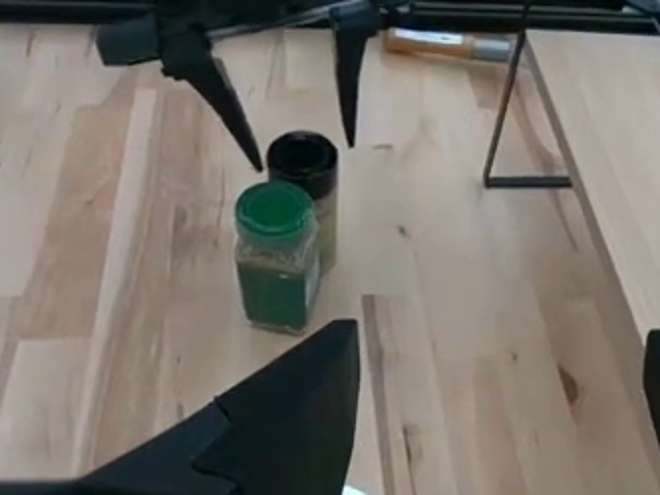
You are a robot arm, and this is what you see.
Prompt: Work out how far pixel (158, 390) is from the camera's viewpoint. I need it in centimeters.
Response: 43.1 centimeters.

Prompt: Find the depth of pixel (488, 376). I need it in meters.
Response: 0.433 meters.

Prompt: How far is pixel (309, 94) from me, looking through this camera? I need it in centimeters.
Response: 61.1 centimeters.

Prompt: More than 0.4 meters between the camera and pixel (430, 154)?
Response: Yep.

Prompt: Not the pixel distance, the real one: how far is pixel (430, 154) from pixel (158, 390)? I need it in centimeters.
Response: 29.3 centimeters.

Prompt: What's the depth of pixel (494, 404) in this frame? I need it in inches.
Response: 16.6 inches.

